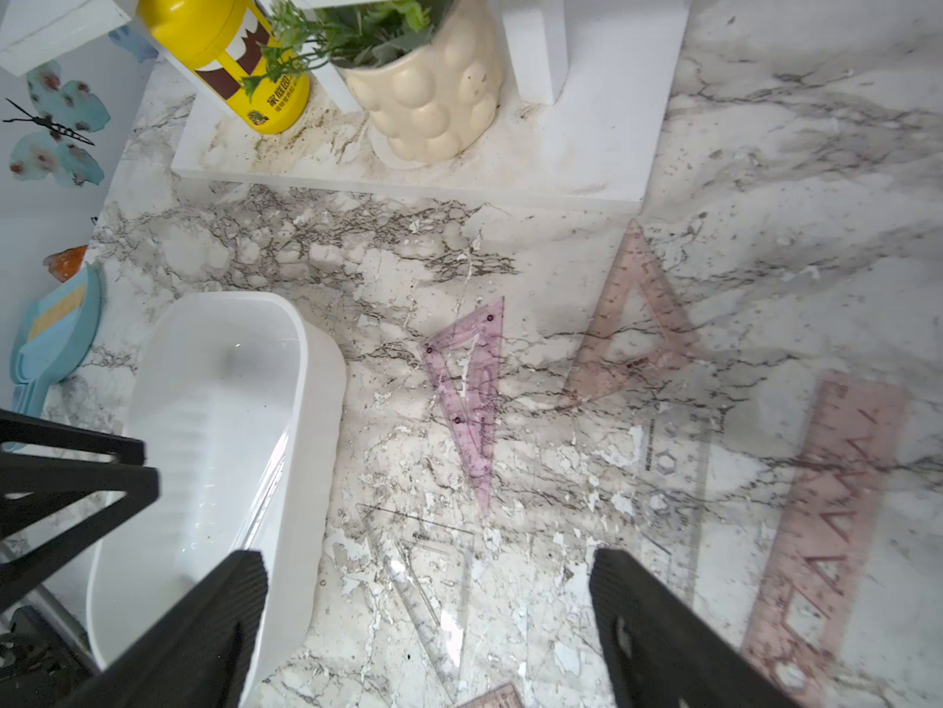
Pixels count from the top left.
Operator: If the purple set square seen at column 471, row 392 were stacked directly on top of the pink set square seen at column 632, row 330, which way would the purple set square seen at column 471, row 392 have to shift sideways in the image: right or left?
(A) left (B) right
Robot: B
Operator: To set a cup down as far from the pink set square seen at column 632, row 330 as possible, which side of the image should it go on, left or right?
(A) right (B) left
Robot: B
